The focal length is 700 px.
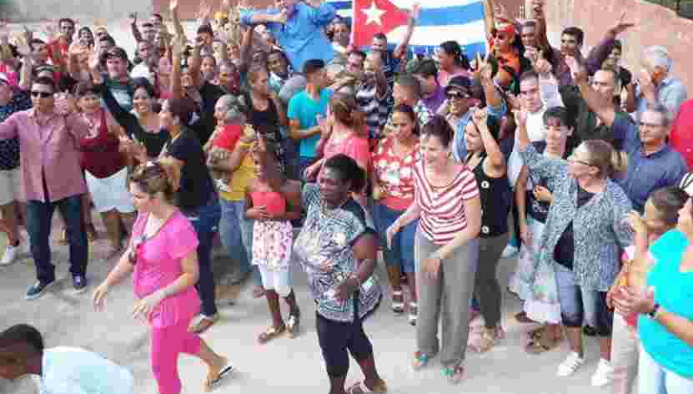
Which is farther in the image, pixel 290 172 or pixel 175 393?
pixel 290 172

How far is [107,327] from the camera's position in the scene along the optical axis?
17.9 feet

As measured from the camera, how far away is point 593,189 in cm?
387

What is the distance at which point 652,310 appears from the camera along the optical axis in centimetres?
288

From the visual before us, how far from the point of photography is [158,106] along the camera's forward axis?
230 inches

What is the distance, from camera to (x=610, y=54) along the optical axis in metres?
6.34

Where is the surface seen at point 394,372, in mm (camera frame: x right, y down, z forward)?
(320, 1160, 4615)

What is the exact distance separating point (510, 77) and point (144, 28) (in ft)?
16.5

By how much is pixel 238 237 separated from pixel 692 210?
3621 millimetres

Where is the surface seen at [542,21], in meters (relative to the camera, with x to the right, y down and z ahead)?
(2.08, -1.86, 7.46)

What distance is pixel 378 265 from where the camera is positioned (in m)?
6.28

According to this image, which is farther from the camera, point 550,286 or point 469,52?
point 469,52

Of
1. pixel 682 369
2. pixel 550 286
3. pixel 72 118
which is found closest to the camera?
pixel 682 369

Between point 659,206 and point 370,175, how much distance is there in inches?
86.6

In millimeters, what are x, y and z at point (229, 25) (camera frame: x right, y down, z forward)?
(-1505, -2208, 9075)

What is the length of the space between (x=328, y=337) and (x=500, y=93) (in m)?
2.29

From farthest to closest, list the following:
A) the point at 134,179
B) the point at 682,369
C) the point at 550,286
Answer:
the point at 550,286
the point at 134,179
the point at 682,369

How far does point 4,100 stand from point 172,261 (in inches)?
128

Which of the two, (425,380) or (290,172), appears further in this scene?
(290,172)

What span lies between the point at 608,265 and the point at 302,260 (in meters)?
1.72

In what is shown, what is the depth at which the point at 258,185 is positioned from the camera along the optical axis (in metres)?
4.81

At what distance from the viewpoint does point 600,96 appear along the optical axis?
5.01 meters

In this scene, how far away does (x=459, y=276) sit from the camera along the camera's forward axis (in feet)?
13.9
